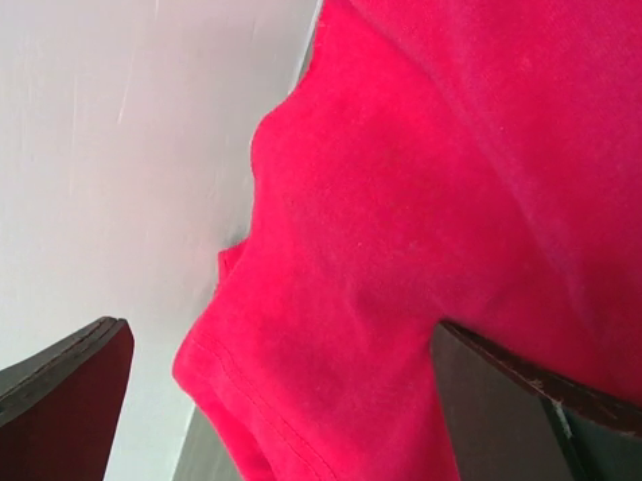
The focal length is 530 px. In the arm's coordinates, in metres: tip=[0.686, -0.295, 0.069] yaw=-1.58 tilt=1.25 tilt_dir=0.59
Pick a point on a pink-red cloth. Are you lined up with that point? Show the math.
Pink-red cloth: at (491, 155)
Going straight down, the gripper lands at: (322, 329)
Error right in the picture ~ 0.054 m
Error up in the picture ~ 0.041 m
Picture right, in the arm's axes = (cos(yaw), sin(yaw)) = (cos(-1.58), sin(-1.58)) = (-0.009, -1.000)
Picture up, in the arm's axes = (-sin(yaw), cos(yaw)) = (1.000, -0.009)
Move = error right * picture right + error up * picture up = 0.054 * (-0.009, -1.000) + 0.041 * (1.000, -0.009) = (0.041, -0.054) m
Target = tip + move = (0.686, -0.295) + (0.041, -0.054) = (0.727, -0.349) m
Length of the move = sqrt(0.041**2 + (-0.054)**2) = 0.068 m
Lined up (within 0.02 m)? 0.068 >= 0.02, so no
